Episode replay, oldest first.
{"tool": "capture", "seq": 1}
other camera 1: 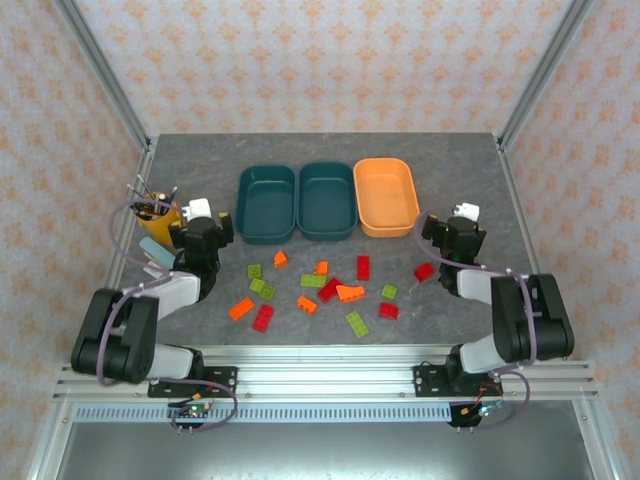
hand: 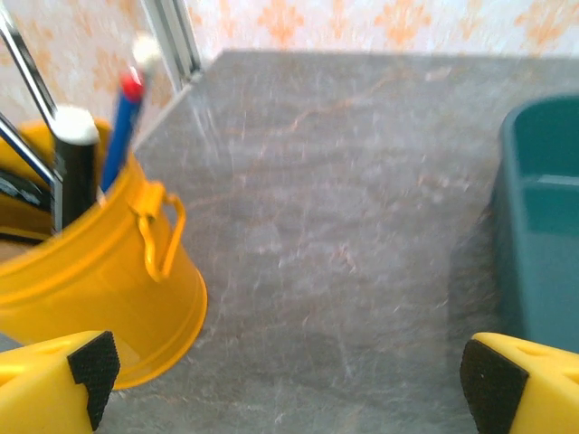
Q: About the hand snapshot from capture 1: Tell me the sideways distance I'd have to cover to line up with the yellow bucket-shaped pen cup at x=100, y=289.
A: That's 7.5 cm to the left.
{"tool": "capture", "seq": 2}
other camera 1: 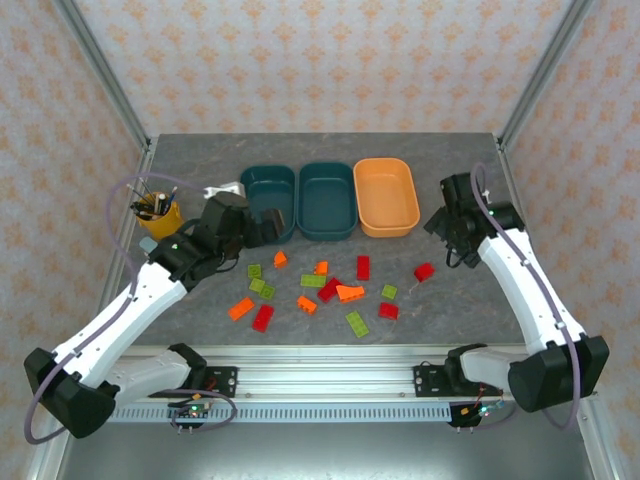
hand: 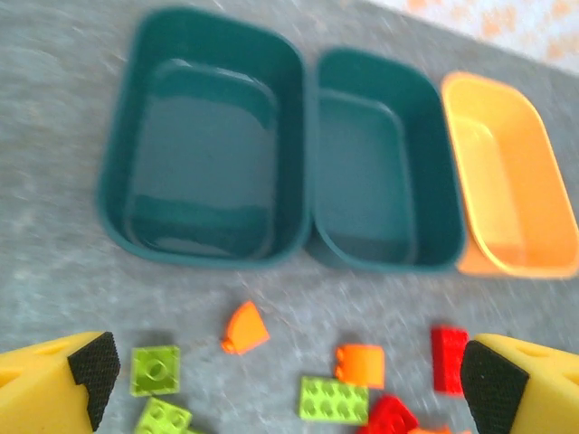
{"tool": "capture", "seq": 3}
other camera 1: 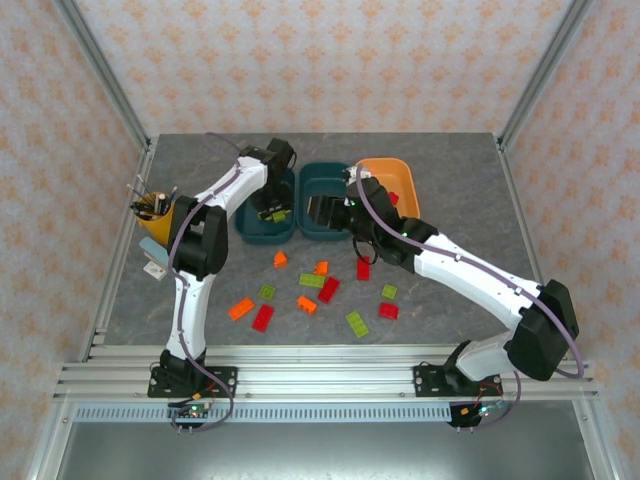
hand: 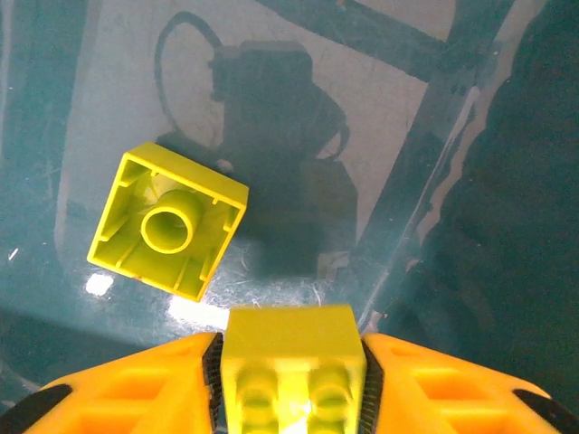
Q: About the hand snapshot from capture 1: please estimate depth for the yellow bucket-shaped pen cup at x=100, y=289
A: It's roughly 14.1 cm from the lens.
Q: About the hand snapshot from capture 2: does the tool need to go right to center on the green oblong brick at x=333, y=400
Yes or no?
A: yes
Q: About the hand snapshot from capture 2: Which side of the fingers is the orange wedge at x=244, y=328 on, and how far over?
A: Maybe 3.6 cm to the left.
